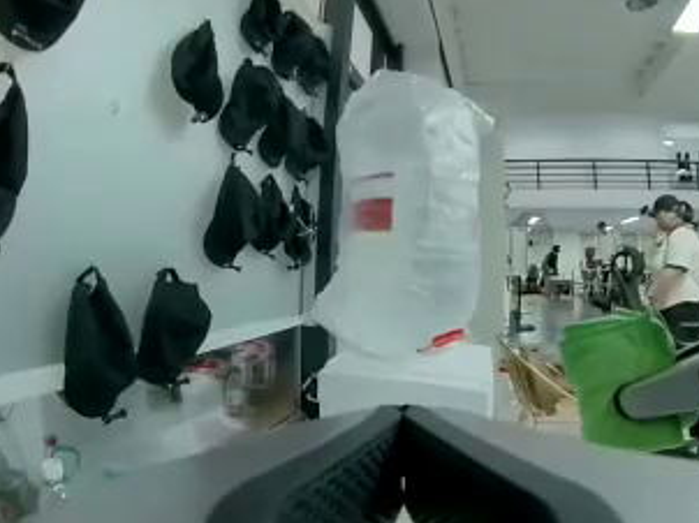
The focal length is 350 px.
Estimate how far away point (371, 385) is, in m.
0.501
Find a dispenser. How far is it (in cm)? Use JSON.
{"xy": [403, 389], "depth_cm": 48.9}
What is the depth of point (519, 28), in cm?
250.4
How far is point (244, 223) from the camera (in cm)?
83.9
